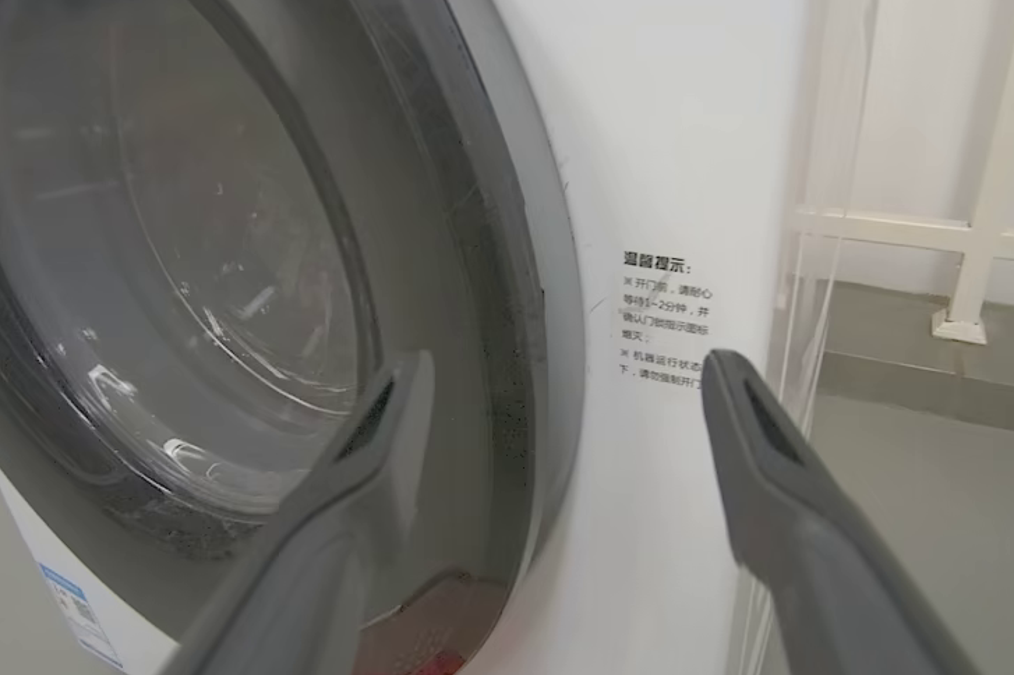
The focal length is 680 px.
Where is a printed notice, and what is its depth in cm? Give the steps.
Position in the image: (667, 299)
Opposite edges: (615, 316), (712, 323)
Size in the image = sqrt((712 - 615)**2 + (323 - 316)**2) = 97 px
Real size ~ 3.7 cm
Depth = focal length * real size / size in the image = 680 * 3.7 / 97 = 25.9 cm
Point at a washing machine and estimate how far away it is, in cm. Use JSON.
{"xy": [307, 38], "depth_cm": 22.9}
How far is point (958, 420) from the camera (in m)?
1.08
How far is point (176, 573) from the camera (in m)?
0.44
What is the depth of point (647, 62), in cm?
22.3
